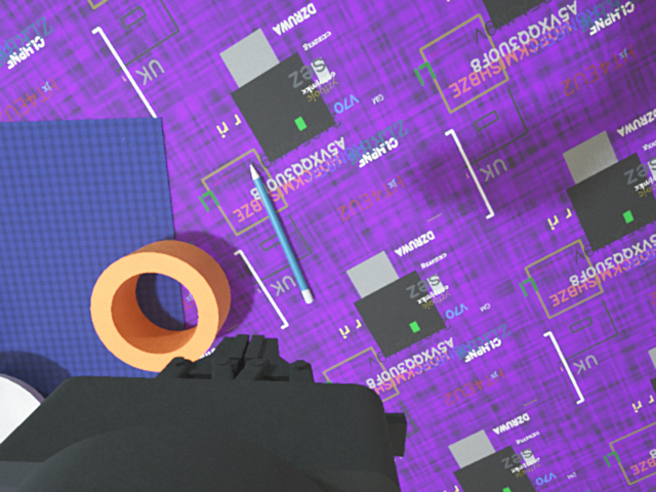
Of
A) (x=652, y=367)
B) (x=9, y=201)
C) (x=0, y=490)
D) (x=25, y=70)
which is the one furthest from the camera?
(x=652, y=367)

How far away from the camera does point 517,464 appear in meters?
0.460

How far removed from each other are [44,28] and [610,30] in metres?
0.483

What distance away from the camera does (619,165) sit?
1.270 ft

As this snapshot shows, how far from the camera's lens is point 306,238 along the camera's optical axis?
403mm

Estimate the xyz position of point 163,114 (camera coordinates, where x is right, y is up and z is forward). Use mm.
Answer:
(-147, 117, 377)

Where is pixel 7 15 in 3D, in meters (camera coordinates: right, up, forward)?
(-0.272, 0.195, 0.359)

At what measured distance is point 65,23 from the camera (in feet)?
1.182

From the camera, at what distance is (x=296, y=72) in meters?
0.369

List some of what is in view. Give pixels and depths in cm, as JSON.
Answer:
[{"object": "pen", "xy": [281, 236], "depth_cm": 39.5}]

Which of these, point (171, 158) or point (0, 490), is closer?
point (0, 490)

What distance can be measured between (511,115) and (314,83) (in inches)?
7.01

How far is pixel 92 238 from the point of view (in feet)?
1.315

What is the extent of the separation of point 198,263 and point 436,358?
0.252 meters

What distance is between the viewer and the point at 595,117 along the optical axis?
37.8cm

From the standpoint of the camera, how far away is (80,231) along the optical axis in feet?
1.310

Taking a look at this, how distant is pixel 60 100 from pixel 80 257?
14.3 centimetres

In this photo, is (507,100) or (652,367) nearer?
(507,100)
